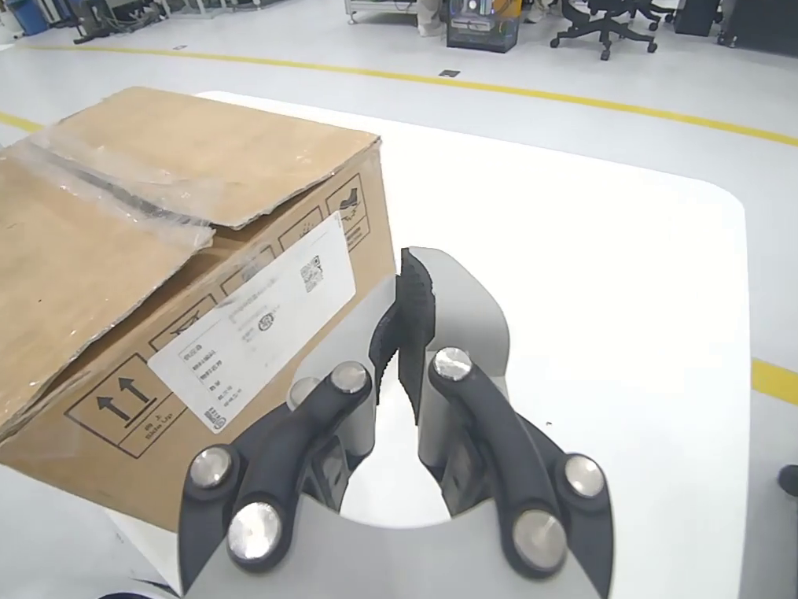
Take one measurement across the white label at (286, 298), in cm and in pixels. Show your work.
True size ≈ 12.7 cm
Edges: (180, 399), (345, 243)
Size in the image = √((345 − 180)² + (399 − 243)²) = 227 px
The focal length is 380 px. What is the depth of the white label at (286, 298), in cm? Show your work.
Depth = focal length × true size ÷ size in the image = 380 × 12.7 ÷ 227 = 21.3 cm
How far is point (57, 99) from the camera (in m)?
2.652
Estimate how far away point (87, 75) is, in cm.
296.4
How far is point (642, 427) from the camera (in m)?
0.262
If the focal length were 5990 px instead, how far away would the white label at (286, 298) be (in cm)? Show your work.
Depth = focal length × true size ÷ size in the image = 5990 × 12.7 ÷ 227 = 335.1 cm
